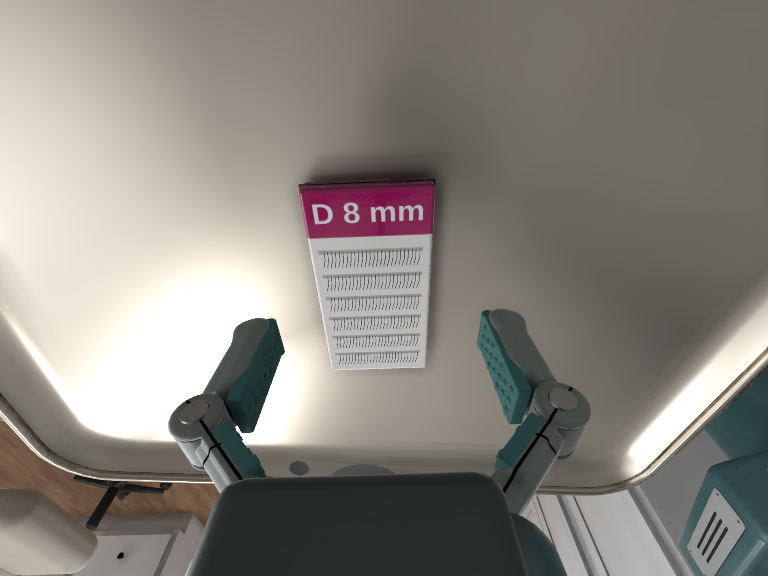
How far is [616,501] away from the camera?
104.9 cm

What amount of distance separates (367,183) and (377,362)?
10.8 centimetres

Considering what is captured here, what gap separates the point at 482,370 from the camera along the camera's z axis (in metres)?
0.23

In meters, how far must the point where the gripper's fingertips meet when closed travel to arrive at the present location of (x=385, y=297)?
0.06

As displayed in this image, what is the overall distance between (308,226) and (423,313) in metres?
0.08

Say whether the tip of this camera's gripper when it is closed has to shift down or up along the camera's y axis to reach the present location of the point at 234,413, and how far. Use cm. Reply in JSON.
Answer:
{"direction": "down", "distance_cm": 1.9}

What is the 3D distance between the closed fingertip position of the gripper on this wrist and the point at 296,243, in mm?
81

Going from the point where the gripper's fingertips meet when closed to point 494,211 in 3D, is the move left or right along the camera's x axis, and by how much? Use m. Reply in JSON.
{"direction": "right", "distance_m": 0.056}

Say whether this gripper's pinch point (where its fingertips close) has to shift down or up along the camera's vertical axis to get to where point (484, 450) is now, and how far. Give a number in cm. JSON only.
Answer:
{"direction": "down", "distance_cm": 12.4}

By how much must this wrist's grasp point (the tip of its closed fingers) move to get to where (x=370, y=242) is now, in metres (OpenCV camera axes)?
(-0.005, -0.036, 0.041)

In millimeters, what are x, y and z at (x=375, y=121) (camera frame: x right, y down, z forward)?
(-4, -71, 144)

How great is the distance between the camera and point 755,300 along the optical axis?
195 mm

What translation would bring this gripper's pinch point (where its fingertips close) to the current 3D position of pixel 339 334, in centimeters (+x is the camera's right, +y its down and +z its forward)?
(-2.4, 1.2, 7.4)

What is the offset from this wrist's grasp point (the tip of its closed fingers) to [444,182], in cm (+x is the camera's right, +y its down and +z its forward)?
(3.0, -6.4, 3.9)

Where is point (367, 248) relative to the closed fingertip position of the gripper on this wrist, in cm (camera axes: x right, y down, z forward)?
(-0.6, -3.4, 4.3)

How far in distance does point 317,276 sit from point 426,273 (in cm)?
5.5

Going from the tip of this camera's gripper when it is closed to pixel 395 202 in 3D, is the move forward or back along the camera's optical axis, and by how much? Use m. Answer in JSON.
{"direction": "forward", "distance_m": 0.030}

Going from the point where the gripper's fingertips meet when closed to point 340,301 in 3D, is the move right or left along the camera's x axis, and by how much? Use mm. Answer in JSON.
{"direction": "left", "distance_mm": 22}

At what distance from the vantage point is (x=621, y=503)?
1.03 m

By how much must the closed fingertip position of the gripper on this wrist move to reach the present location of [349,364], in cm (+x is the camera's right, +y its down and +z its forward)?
(-2.0, 3.2, 8.8)
